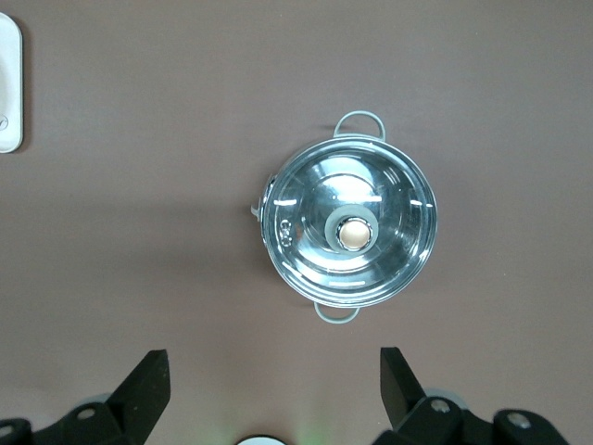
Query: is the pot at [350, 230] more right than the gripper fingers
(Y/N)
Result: Y
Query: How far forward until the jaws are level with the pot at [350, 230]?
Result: 289 millimetres
